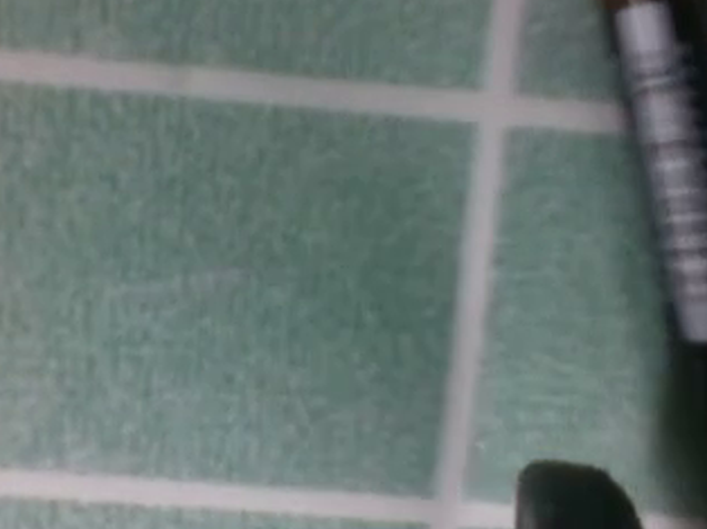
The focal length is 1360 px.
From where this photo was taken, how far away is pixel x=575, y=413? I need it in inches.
Its depth is about 5.1 inches.
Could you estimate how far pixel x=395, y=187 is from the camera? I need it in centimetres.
I'd say 12.4 centimetres.
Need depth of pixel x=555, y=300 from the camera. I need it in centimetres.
It's about 12.7 centimetres away.
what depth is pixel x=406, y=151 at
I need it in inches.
Estimated at 4.9 inches.
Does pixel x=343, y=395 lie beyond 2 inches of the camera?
yes
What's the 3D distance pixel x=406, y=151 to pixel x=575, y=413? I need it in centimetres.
That's roughly 3.0 centimetres.
